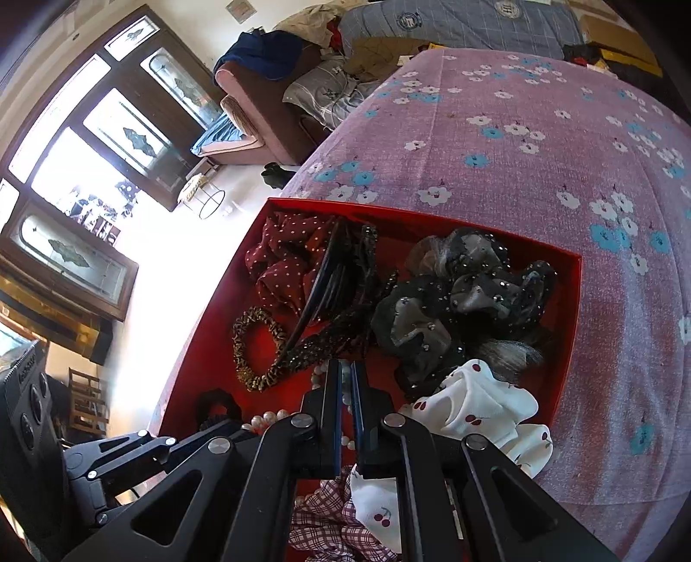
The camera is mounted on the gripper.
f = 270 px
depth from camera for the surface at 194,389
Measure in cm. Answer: 19.2
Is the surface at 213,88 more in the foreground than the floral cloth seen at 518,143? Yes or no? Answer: no
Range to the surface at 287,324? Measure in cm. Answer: 18.8
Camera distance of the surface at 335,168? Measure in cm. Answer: 25.3
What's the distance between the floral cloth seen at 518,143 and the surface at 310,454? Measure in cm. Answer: 28.6
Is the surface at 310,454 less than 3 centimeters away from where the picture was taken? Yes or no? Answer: no
